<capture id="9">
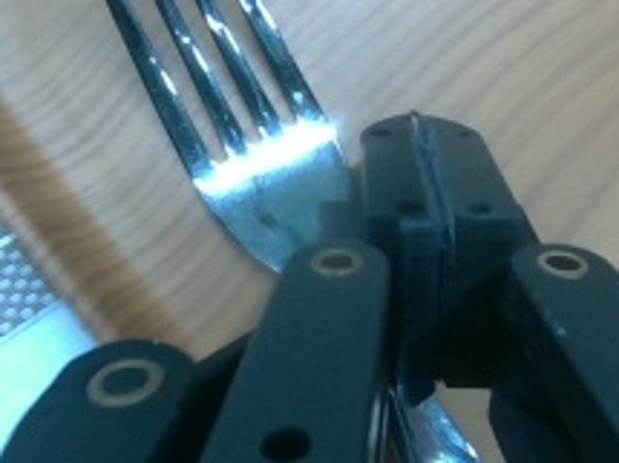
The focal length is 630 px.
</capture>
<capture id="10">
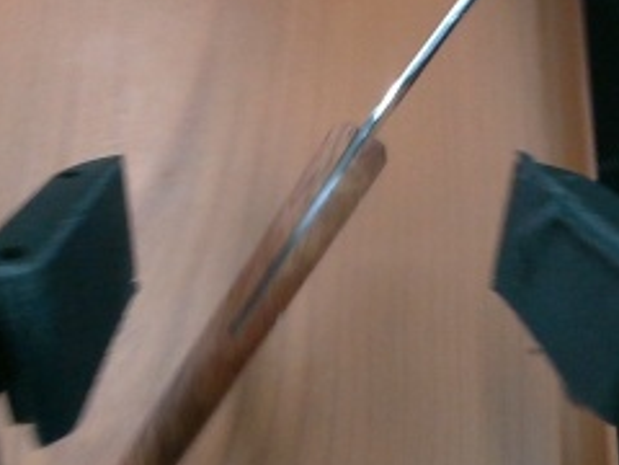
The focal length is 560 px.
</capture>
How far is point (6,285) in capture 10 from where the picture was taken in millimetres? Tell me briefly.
It's 73 millimeters away.

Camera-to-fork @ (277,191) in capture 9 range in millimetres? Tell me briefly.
105 millimeters, roughly.

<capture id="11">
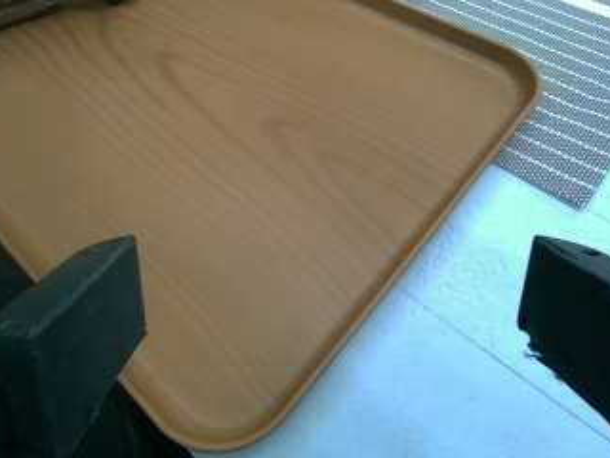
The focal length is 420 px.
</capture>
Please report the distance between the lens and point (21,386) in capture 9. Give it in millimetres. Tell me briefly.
Maybe 104 millimeters.

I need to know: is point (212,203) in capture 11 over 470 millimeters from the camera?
nope

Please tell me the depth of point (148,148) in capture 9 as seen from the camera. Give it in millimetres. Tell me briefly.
Close to 104 millimeters.

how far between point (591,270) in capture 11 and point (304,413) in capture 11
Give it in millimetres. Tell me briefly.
~123 millimeters

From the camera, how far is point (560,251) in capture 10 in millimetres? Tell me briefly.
Somewhere near 94 millimeters.

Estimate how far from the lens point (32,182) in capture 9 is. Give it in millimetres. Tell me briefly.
Maybe 98 millimeters.

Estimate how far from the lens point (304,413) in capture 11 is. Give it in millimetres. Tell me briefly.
Somewhere near 165 millimeters.

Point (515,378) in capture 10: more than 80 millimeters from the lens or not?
yep

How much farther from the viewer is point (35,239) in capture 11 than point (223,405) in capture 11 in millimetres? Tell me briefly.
The gap is 43 millimeters.

